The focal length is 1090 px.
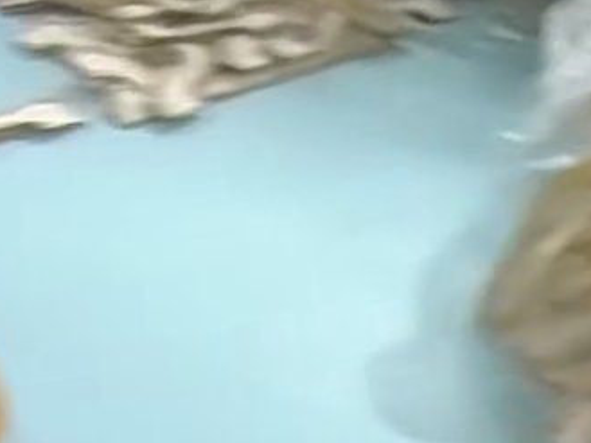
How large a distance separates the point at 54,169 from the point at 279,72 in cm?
21.5

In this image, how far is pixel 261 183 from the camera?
704 mm

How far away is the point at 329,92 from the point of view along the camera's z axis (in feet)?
2.712

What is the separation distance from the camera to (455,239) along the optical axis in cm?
65.9

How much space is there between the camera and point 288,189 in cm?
70.0

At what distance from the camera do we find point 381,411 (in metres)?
0.562

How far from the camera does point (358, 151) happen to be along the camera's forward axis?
744mm

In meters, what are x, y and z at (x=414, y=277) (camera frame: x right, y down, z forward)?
(0.068, 0.032, 0.636)

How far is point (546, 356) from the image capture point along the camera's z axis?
0.573 meters

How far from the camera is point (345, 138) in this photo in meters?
0.757

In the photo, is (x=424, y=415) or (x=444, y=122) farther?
(x=444, y=122)

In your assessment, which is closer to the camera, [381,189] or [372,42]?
[381,189]

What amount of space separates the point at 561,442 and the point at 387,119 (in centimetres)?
32.1

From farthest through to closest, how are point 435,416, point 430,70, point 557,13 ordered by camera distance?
1. point 430,70
2. point 557,13
3. point 435,416

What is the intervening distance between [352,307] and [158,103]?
256 mm

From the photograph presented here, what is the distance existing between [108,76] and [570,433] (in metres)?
0.448

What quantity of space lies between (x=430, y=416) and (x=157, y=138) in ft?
0.988

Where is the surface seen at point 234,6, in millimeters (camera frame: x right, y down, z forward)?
(-49, -173, 881)

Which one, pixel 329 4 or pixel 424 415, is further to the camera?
pixel 329 4

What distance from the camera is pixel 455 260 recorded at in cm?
64.6

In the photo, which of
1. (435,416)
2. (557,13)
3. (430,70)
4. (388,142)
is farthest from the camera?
(430,70)

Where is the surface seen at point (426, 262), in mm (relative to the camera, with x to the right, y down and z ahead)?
(77, 24, 645)

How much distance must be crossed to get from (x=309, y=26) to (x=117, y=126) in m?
0.204
